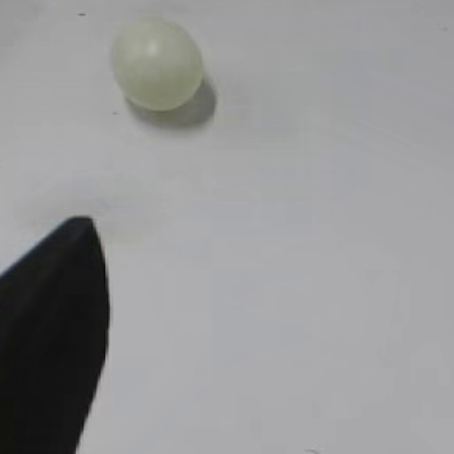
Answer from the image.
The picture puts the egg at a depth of 380 mm.
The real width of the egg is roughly 45 mm.
